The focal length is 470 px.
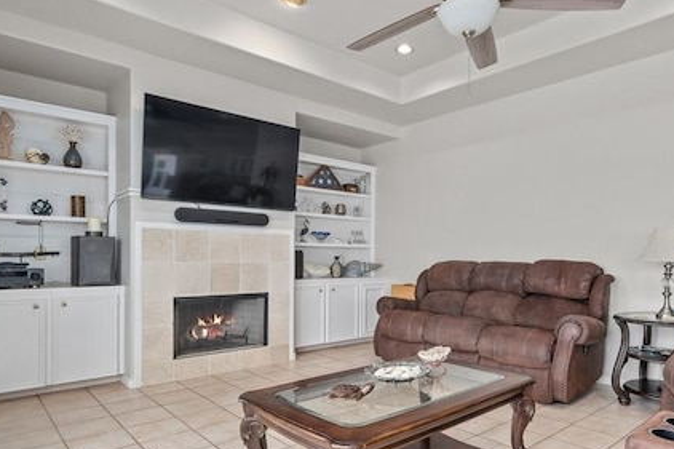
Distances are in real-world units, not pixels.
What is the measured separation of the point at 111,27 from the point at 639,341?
15.4ft

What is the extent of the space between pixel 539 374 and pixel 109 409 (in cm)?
308

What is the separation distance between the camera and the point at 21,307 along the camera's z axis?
12.1ft

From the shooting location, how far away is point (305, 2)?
12.0 ft

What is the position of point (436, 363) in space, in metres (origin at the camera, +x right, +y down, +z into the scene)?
(0.53, 0.74, 2.39)

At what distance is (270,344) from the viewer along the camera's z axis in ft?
15.3

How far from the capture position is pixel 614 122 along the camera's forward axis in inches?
152

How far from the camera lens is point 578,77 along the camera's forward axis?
4099 mm

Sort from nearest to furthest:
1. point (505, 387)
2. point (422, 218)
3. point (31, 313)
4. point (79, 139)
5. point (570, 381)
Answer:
1. point (505, 387)
2. point (570, 381)
3. point (31, 313)
4. point (79, 139)
5. point (422, 218)

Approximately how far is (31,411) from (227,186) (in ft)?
7.32

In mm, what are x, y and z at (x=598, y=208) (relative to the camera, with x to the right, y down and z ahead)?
(2304, -141, 3909)

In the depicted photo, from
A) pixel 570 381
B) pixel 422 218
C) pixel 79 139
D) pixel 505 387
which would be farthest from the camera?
pixel 422 218

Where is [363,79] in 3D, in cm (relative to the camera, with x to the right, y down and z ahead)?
(28, -140, 470)

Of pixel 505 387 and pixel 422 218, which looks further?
pixel 422 218

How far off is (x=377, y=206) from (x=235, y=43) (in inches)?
116

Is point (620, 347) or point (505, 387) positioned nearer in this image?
point (505, 387)

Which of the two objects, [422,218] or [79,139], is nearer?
[79,139]

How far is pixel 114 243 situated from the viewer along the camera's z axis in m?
4.15

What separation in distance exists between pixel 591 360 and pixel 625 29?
2.45 m

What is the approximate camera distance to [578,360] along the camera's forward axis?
3.21 metres

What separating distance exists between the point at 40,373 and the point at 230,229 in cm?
181

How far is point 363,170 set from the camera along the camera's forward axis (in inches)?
244

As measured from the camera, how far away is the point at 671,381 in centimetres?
220
